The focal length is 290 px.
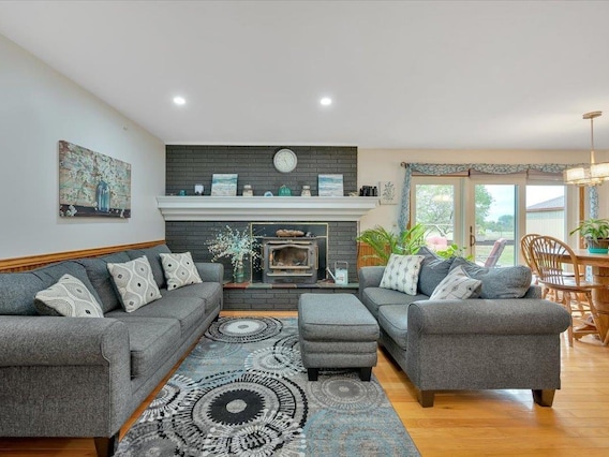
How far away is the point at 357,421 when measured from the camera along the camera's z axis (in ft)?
5.73

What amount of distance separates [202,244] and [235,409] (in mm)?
2924

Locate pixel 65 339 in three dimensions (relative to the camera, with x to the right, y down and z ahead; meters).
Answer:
(-1.12, 0.52, 1.28)

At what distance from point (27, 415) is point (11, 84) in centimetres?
205

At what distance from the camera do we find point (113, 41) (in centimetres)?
187

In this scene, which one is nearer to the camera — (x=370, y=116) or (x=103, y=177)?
(x=103, y=177)

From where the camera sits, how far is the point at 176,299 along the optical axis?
8.31 feet

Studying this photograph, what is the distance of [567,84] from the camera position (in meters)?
2.61

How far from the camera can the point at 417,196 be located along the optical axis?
4.78 m

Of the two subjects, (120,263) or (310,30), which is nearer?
(310,30)

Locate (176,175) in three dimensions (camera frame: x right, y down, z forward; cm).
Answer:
(-198, -82, 432)

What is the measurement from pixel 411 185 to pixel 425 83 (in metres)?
2.36

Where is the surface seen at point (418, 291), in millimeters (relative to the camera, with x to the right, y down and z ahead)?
(1168, 646, 3021)

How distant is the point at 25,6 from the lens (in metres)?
1.56

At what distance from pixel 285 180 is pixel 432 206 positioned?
8.01ft

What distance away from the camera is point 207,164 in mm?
4327

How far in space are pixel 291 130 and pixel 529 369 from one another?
3267mm

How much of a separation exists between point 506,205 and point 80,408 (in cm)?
572

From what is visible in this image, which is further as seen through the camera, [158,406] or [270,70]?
[270,70]

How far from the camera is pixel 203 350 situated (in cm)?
261

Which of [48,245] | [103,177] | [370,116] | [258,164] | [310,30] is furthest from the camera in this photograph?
[258,164]

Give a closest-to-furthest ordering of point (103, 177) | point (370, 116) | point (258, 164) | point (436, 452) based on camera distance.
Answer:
point (436, 452)
point (103, 177)
point (370, 116)
point (258, 164)

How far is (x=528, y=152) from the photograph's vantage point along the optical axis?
4.79 metres
